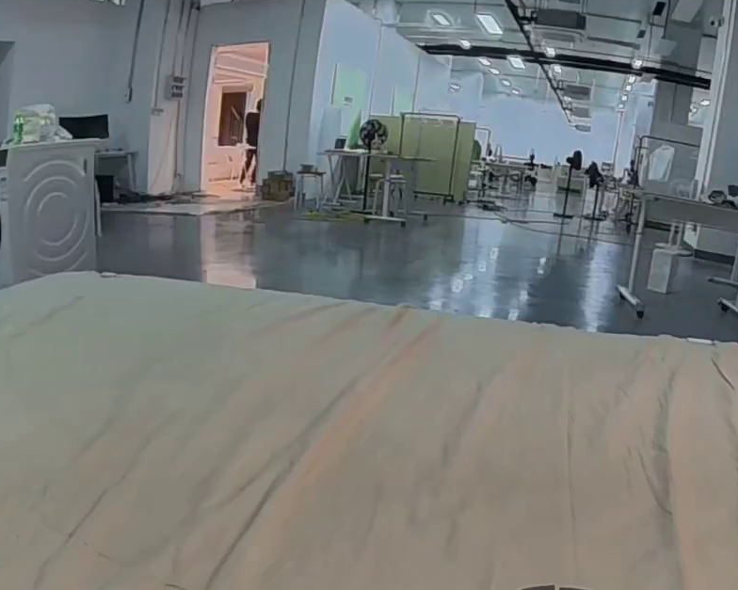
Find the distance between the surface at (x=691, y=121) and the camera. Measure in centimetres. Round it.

595 centimetres

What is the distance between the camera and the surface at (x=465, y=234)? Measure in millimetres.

5327 millimetres

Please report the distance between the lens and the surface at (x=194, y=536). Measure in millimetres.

409 millimetres

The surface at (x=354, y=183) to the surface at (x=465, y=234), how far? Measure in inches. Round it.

79 inches

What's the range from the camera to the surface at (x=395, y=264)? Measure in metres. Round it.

4.00 metres

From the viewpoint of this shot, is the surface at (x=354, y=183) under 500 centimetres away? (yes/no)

no

